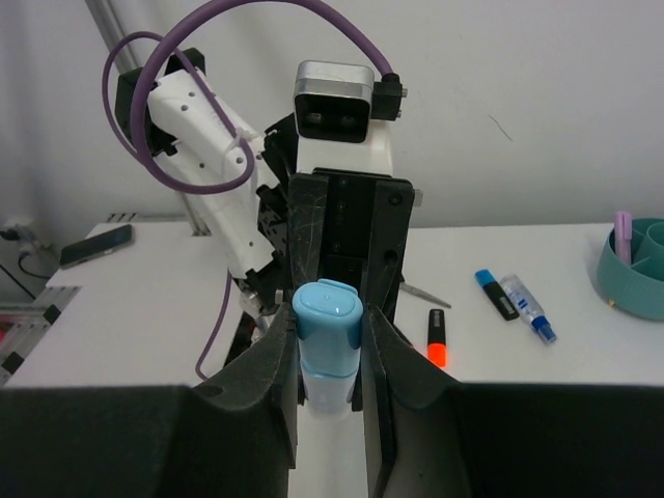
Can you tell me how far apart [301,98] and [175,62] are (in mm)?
298

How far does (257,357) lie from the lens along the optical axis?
0.096 meters

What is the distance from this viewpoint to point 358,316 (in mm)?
132

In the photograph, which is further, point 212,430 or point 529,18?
point 529,18

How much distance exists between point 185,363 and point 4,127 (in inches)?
28.90

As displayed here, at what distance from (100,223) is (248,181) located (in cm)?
80.2

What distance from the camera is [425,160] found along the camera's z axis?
2.749 feet

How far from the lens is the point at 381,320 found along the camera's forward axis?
126 millimetres

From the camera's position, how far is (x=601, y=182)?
2.676 ft

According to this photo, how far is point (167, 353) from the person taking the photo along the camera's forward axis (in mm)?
685

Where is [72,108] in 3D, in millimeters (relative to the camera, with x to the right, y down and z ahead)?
(-564, -306, 859)

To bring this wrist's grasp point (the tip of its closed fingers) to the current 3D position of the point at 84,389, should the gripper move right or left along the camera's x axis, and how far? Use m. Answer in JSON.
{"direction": "left", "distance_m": 0.020}

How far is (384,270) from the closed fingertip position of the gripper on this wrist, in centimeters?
8.4

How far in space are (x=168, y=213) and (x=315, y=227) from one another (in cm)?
89.2

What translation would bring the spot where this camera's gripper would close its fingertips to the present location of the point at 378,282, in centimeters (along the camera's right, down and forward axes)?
(2.5, -0.7, 7.6)

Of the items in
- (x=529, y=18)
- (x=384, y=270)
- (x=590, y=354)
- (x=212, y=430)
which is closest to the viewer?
(x=212, y=430)

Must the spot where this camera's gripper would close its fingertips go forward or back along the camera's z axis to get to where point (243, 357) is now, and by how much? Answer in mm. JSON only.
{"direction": "back", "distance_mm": 52}

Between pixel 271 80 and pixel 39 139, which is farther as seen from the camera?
pixel 39 139

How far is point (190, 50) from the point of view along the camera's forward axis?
0.440 metres

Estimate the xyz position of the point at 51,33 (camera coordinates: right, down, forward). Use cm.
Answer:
(-53.5, -40.9, 75.6)

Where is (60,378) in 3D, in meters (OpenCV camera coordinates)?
(-0.464, 0.212, 0.677)

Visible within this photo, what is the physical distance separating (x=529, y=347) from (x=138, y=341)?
644mm

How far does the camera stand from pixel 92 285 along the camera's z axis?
33.15 inches

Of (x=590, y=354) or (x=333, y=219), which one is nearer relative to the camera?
(x=333, y=219)

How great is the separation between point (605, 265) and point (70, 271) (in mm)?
1035

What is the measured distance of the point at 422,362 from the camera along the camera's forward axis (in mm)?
92

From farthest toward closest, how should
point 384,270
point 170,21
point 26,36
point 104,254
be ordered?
point 104,254
point 26,36
point 170,21
point 384,270
